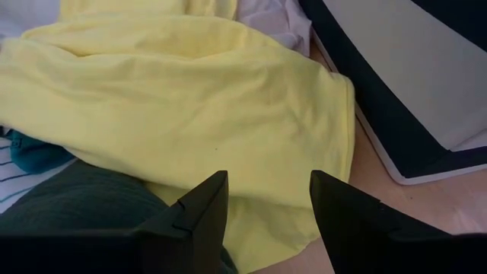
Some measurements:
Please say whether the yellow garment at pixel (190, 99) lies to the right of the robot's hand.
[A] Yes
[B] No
[B]
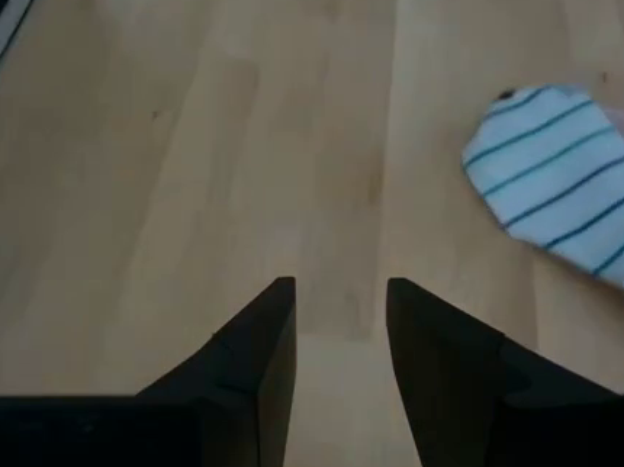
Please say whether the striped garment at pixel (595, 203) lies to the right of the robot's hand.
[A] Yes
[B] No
[A]
